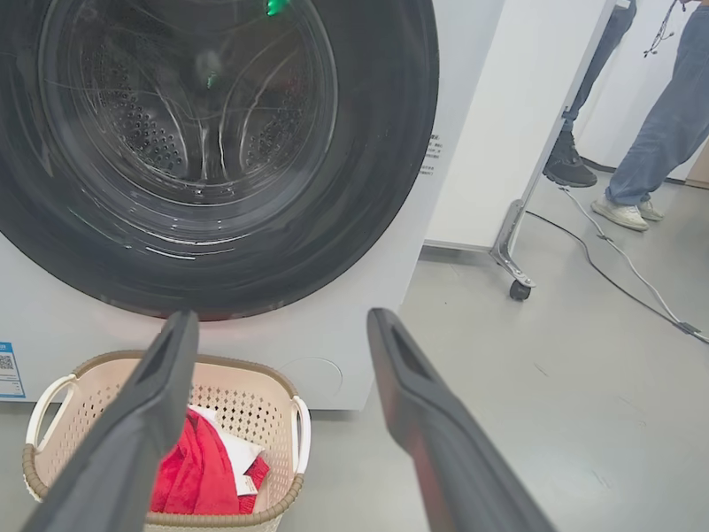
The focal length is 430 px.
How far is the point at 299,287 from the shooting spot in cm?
47.5

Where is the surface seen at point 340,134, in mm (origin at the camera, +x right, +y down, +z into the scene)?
(-14, -131, 442)

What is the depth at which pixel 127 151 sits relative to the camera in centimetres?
43.2

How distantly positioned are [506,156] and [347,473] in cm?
83.9

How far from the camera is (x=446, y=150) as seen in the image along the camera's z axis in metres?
0.494

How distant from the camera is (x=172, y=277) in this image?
452 mm

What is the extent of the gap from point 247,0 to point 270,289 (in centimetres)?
28.5

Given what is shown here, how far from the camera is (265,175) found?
0.474 metres

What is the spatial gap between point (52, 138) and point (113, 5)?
0.445 ft

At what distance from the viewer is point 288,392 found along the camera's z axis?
510 mm

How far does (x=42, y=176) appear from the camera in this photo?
377 millimetres

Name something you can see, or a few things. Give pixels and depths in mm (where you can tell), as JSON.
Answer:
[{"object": "door", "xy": [177, 114], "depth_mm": 433}, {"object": "basket", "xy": [61, 458]}]

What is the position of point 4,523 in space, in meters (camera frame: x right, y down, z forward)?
(-0.366, 0.275, 0.388)

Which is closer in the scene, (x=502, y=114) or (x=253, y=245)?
(x=253, y=245)

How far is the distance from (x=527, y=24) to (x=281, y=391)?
90.9cm

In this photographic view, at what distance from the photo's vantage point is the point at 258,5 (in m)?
0.391

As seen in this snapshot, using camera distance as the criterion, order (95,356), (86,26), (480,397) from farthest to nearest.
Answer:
(480,397) > (95,356) > (86,26)

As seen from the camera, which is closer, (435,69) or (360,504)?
(435,69)
